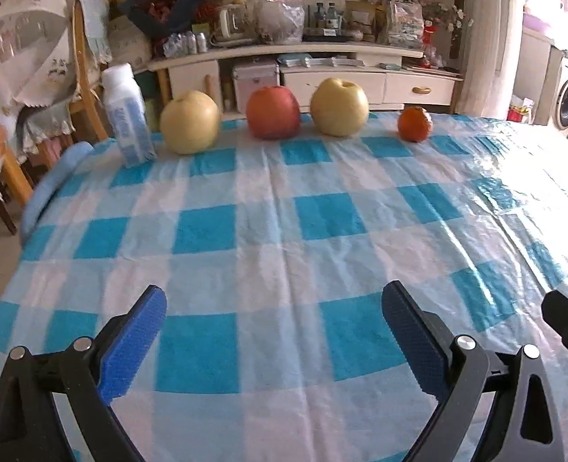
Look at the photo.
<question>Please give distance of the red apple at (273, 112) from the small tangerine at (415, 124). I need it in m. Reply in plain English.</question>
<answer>Taking depth into account, the red apple at (273, 112) and the small tangerine at (415, 124) are 0.193 m apart.</answer>
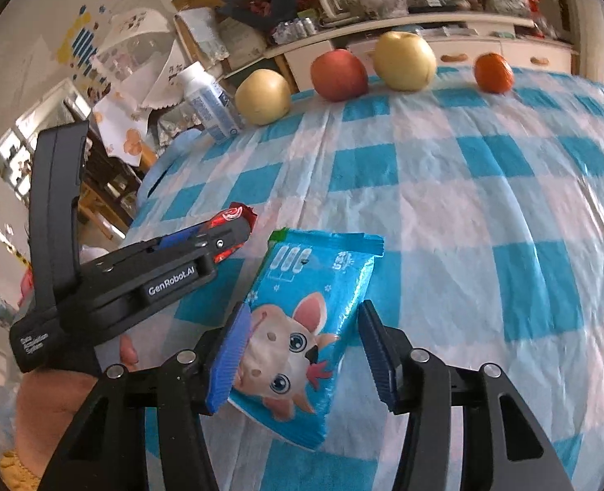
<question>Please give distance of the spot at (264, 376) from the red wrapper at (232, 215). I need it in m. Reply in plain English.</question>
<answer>Taking depth into account, the spot at (264, 376) and the red wrapper at (232, 215) are 0.118 m apart.</answer>
